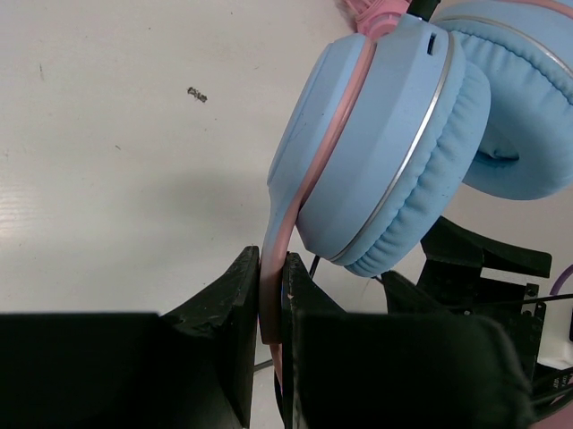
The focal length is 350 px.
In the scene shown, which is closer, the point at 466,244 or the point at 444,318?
the point at 444,318

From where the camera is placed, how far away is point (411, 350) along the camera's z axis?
3.3cm

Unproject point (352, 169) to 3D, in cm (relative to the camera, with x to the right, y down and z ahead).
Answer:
(1.8, -1.4, 9.8)

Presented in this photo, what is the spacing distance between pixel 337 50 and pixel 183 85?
40.4 cm

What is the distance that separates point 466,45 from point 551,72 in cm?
2.7

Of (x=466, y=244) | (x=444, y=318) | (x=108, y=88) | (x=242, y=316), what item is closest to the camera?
(x=444, y=318)

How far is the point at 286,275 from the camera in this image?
11.2 centimetres

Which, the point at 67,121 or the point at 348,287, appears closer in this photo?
the point at 67,121

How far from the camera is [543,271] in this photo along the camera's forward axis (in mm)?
281

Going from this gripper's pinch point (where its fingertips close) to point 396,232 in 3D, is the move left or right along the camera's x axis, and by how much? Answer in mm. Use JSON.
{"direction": "right", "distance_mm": 39}

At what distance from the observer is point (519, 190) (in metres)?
0.15

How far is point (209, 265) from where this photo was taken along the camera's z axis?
469 millimetres

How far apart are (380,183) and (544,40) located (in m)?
0.07

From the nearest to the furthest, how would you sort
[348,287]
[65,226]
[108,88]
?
[65,226] < [108,88] < [348,287]

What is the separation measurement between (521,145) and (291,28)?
54.6 centimetres

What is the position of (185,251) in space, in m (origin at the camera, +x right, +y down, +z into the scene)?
(-0.129, 0.043, 0.449)

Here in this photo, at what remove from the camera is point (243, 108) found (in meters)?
0.52

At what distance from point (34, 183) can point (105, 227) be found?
0.08 meters

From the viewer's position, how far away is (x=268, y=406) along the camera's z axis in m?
0.51

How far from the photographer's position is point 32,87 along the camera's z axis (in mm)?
355

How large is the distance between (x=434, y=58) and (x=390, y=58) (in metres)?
0.01

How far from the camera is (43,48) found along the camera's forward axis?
0.36 metres

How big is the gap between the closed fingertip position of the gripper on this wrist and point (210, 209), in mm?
339

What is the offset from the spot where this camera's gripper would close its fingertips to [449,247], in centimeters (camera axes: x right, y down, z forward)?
(15.2, 1.0, 16.3)

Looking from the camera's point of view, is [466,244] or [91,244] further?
[91,244]

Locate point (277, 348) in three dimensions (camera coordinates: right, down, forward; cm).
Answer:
(-0.3, 4.6, 12.5)

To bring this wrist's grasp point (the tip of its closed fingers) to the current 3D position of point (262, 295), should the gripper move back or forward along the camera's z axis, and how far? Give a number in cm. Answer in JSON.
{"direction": "back", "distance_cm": 2.7}
